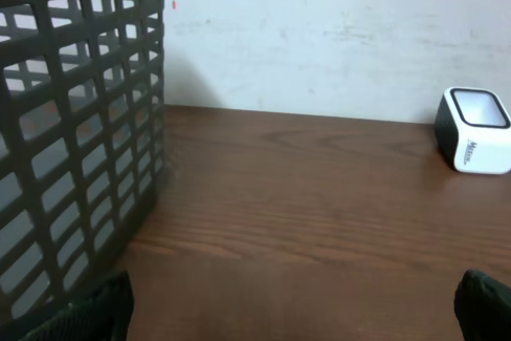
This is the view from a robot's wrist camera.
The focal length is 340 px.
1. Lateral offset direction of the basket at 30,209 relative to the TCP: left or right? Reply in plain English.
For alignment with the basket at 30,209, the direction of travel is left.
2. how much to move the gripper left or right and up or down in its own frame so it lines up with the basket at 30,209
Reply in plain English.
To line the gripper up with the basket at 30,209 in its own frame, it should move 5.4 inches left and 1.0 inches down.
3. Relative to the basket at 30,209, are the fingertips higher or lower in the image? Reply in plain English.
The fingertips are lower in the image.
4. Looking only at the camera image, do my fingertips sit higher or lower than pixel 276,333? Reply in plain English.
The fingertips are higher in the camera image.
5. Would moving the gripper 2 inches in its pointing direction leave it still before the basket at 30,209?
Yes
